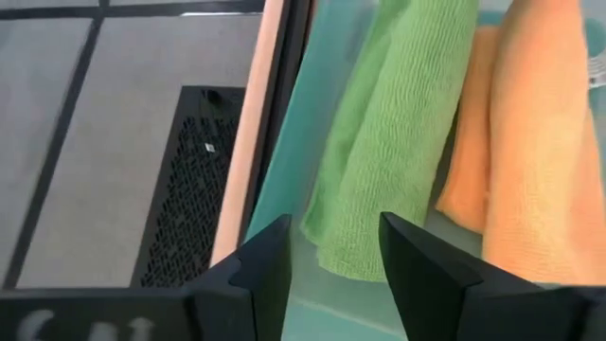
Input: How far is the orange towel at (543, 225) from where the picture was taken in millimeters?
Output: 132
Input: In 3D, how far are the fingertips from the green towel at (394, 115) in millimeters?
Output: 87
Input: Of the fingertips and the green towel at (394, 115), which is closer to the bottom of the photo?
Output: the fingertips
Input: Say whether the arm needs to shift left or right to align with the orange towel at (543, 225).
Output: right
